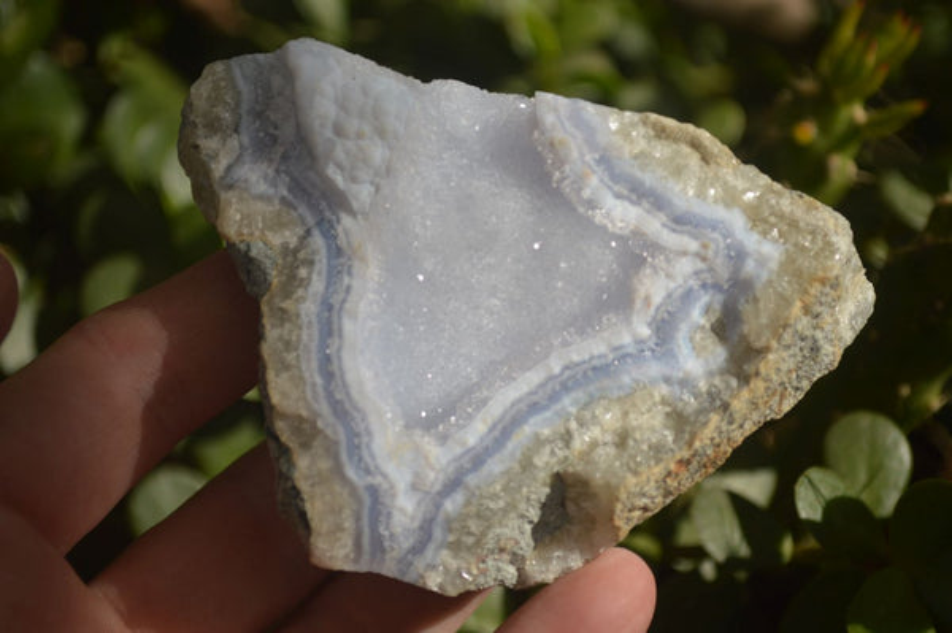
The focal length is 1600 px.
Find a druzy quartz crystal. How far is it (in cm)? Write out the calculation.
Pixel: (503, 306)
Opposite edges: (203, 211), (808, 383)
Span in pixels = sqrt((808 - 203)**2 + (383 - 211)**2) = 629 px
True span ~ 9.0 cm
Distance = focal length * true span / span in pixels = 1600 * 9.0 / 629 = 22.9 cm
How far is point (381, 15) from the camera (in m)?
0.299
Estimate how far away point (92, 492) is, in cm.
24.2
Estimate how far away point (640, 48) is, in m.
0.308
